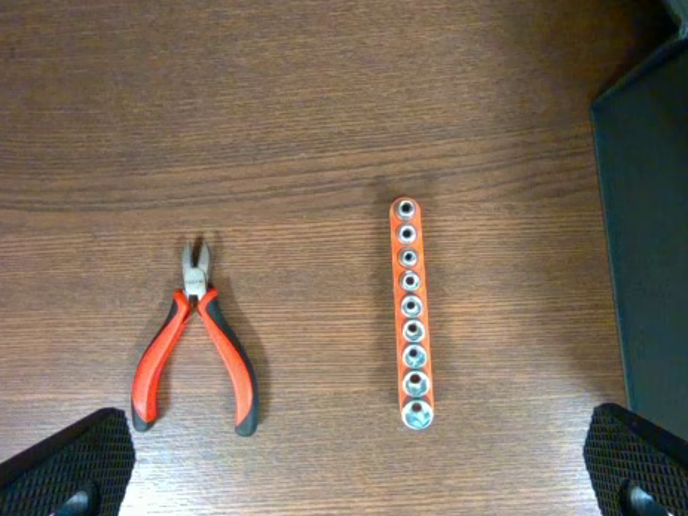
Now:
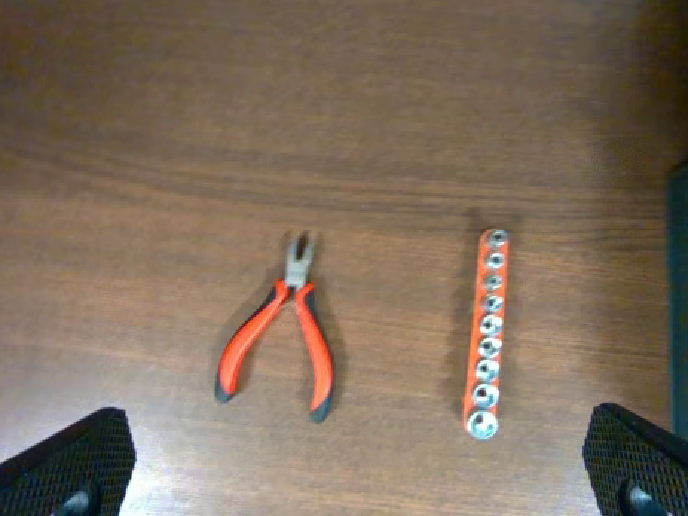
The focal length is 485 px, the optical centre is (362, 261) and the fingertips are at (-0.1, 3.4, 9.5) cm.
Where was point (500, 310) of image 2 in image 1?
[419, 288]
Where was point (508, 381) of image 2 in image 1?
[445, 359]
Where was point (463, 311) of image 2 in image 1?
[384, 292]
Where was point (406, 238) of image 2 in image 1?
[311, 222]
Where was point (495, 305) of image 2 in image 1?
[414, 283]
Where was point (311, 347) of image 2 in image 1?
[225, 357]
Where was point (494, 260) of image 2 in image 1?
[405, 234]
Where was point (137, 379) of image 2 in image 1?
[51, 420]
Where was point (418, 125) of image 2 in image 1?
[304, 91]
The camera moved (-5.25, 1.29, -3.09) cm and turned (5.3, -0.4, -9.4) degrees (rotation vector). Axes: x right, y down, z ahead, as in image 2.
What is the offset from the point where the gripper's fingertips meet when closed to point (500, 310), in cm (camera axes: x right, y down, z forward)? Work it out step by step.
Match in image 1: (419, 288)
Lens distortion: small
With the camera's turn undone = (419, 288) rotated by (-5.3, 0.4, 9.4) degrees = (414, 343)
Shift in x = 414 - 500 = -86 px
Pixels from centre = 414 - 362 = 52 px
Depth = (focal length * move right - pixels from centre * move ahead) / shift = (485 * (-5.25) - 52 * (-3.09)) / (-86) = (-2546.25 - (-160.68)) / (-86) = -2385.57 / (-86) = 27.7 cm
Right of the camera = (x - centre x) * depth / focal length = (500 - 362) * 27.7 / 485 = 7.9 cm
Down from the camera = (y - centre y) * depth / focal length = (310 - 261) * 27.7 / 485 = 2.8 cm
From the fingertips = (right, down, depth) - fingertips = (7.9, 2.8, 27.7) - (-0.1, 3.4, 9.5) = (8.0, -0.6, 18.2) cm
Would the fingertips close on that exact spot? no
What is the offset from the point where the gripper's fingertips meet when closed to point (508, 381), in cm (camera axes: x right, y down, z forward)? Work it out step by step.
Match in image 1: (445, 359)
Lens distortion: small
With the camera's turn undone = (445, 359) rotated by (-5.3, 0.4, 9.4) degrees = (429, 420)
Shift in x = 429 - 508 = -79 px
Pixels from centre = 429 - 362 = 67 px
Depth = (focal length * move right - pixels from centre * move ahead) / shift = (485 * (-5.25) - 67 * (-3.09)) / (-79) = (-2546.25 - (-207.03)) / (-79) = -2339.22 / (-79) = 29.6 cm
Right of the camera = (x - centre x) * depth / focal length = (508 - 362) * 29.6 / 485 = 8.9 cm
Down from the camera = (y - centre y) * depth / focal length = (381 - 261) * 29.6 / 485 = 7.3 cm
From the fingertips = (right, down, depth) - fingertips = (8.9, 7.3, 29.6) - (-0.1, 3.4, 9.5) = (9.0, 3.9, 20.1) cm
Would the fingertips close on that exact spot? no
